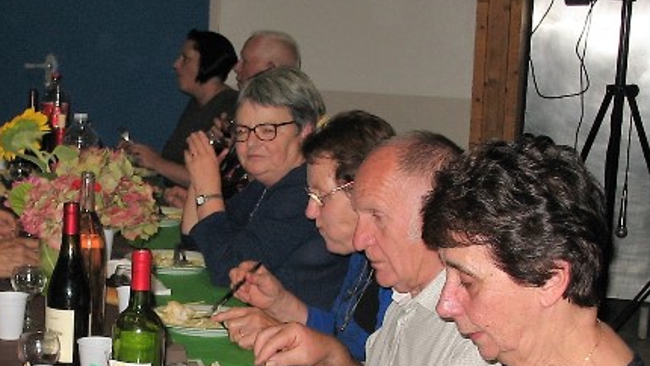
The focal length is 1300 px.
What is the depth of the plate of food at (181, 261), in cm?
496.5
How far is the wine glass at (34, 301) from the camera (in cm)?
414.5
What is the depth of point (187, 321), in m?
3.85
